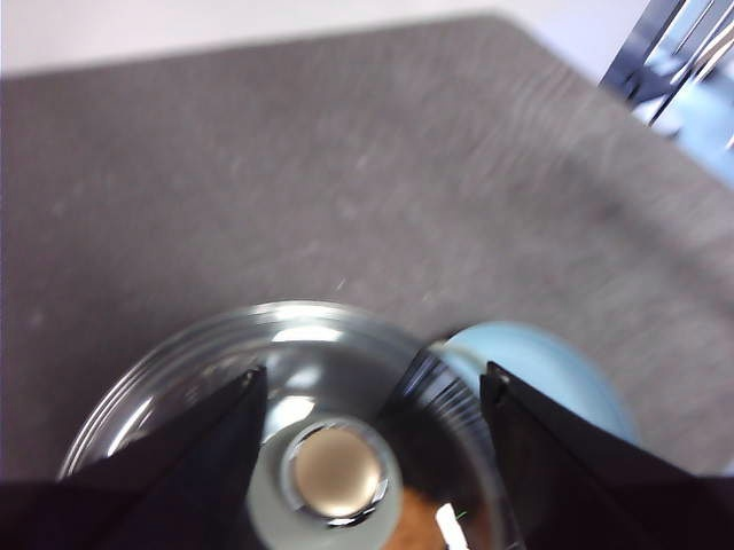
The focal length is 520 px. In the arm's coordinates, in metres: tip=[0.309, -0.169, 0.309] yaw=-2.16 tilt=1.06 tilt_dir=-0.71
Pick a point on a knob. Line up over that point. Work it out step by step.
Knob: at (334, 474)
Going straight down, the gripper lands at: (322, 505)
Offset right in the image ≈ 0.004 m
Offset up in the image ≈ 0.012 m
Image right, in the arm's axes = (cos(yaw), sin(yaw)) = (cos(-2.16), sin(-2.16)) = (-0.556, -0.831)
Image up, in the arm's axes = (-sin(yaw), cos(yaw)) = (0.831, -0.556)
Move = offset right × image right + offset up × image up = 0.004 × (-0.556, -0.831) + 0.012 × (0.831, -0.556) = (0.008, -0.010) m
Target = tip + move = (0.309, -0.169) + (0.008, -0.010) = (0.317, -0.179) m
Distance to move = √(0.008² + (-0.010)²) = 0.013 m
Lined up to begin with (within 0.02 m)? 0.013 < 0.02, so yes
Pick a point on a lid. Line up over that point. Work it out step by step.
Lid: at (276, 356)
Going straight down, the gripper lands at: (322, 505)
Offset right in the image ≈ -0.028 m
Offset up in the image ≈ 0.119 m
Image right, in the arm's axes = (cos(yaw), sin(yaw)) = (cos(-2.16), sin(-2.16)) = (-0.556, -0.831)
Image up, in the arm's axes = (-sin(yaw), cos(yaw)) = (0.831, -0.556)
Move = offset right × image right + offset up × image up = -0.028 × (-0.556, -0.831) + 0.119 × (0.831, -0.556) = (0.114, -0.043) m
Target = tip + move = (0.309, -0.169) + (0.114, -0.043) = (0.423, -0.212) m
Distance to move = √(0.114² + (-0.043)²) = 0.122 m
Lined up to begin with (within 0.02 m)? 0.122 ≥ 0.02, so no
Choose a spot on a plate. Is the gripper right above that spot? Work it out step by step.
Plate: at (539, 371)
Going straight down, the gripper lands at: (322, 505)
Offset right in the image ≈ 0.226 m
Offset up in the image ≈ 0.191 m
Image right, in the arm's axes = (cos(yaw), sin(yaw)) = (cos(-2.16), sin(-2.16)) = (-0.556, -0.831)
Image up, in the arm's axes = (-sin(yaw), cos(yaw)) = (0.831, -0.556)
Move = offset right × image right + offset up × image up = 0.226 × (-0.556, -0.831) + 0.191 × (0.831, -0.556) = (0.033, -0.294) m
Target = tip + move = (0.309, -0.169) + (0.033, -0.294) = (0.342, -0.463) m
Distance to move = √(0.033² + (-0.294)²) = 0.296 m
Lined up (within 0.02 m)? 0.296 ≥ 0.02, so no
